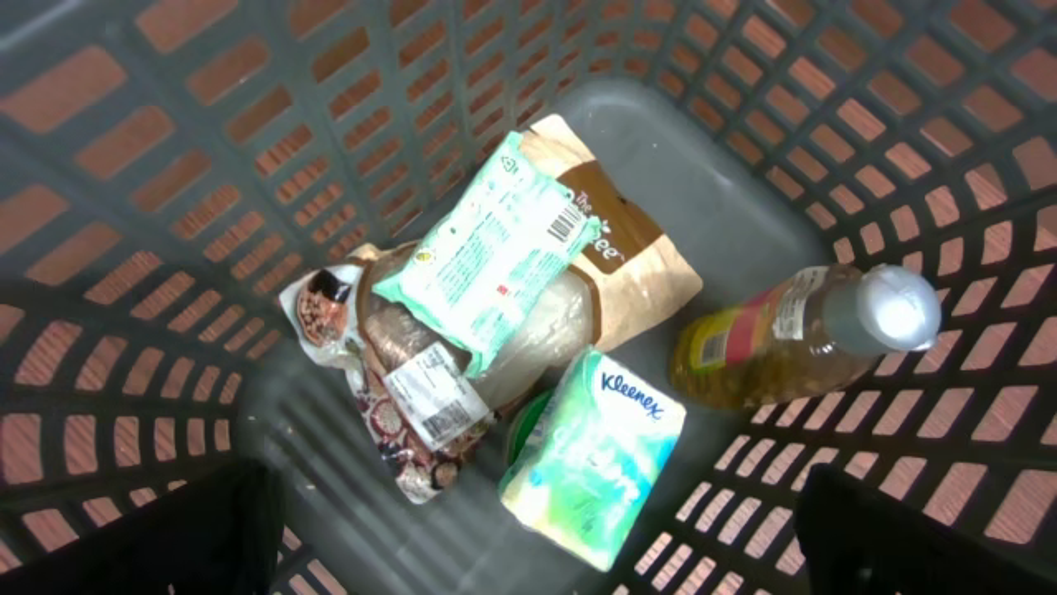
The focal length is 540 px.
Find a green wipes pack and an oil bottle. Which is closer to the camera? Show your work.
Green wipes pack: at (516, 230), depth ≈ 30.0 cm
Oil bottle: at (786, 346), depth ≈ 22.4 cm
Compare the depths: 22.4 < 30.0
Closer to the camera: oil bottle
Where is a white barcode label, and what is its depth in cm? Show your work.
Location: (441, 405)
Edge pixels: (411, 360), (460, 432)
Apparent size = √((460 - 411)² + (432 - 360)²) = 87 px
Real size ≈ 4.8 cm
Depth = focal length × real size / apparent size = 540 × 4.8 / 87 = 29.8 cm
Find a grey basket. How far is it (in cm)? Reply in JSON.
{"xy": [251, 134], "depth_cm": 18.7}
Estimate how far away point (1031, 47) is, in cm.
22.1
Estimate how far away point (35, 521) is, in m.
0.167
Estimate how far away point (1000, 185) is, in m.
0.256
